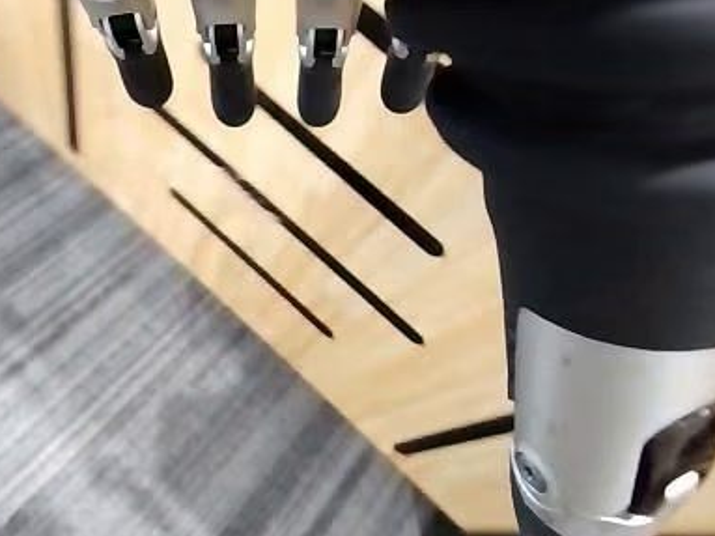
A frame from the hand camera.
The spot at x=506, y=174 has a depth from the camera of 65 mm.
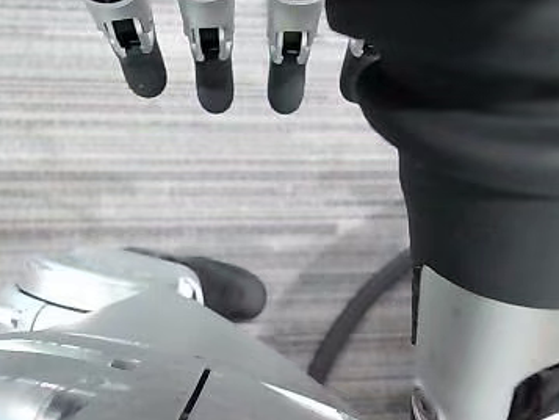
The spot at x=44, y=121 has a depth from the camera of 558 mm.
